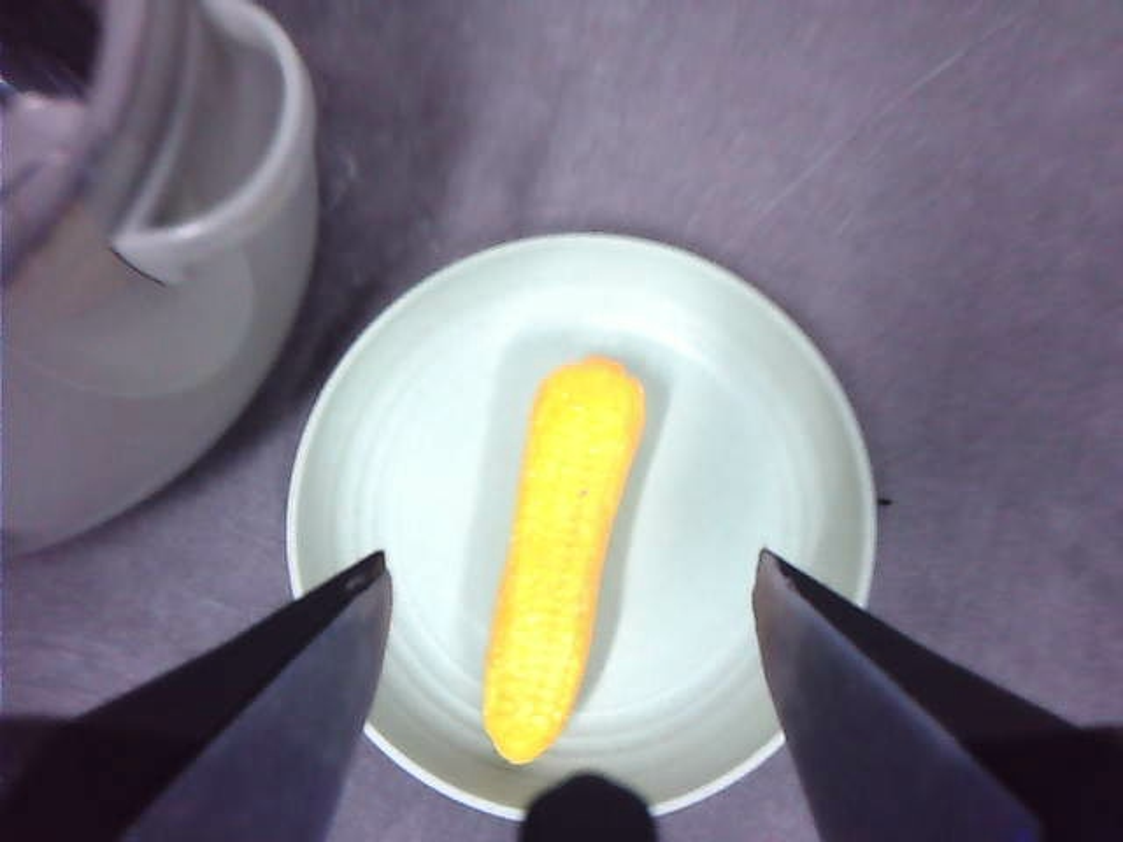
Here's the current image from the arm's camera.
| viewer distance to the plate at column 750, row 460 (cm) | 29.4 |
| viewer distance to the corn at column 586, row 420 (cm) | 26.3 |
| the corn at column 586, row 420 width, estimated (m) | 0.030 |
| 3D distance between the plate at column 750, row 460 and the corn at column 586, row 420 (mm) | 70 |
